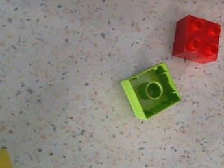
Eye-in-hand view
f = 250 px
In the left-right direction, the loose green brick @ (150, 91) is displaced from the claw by 1 cm to the right.
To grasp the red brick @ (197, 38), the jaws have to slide right.
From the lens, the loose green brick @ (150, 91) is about 19 cm away.
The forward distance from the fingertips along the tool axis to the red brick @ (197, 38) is 12 cm.
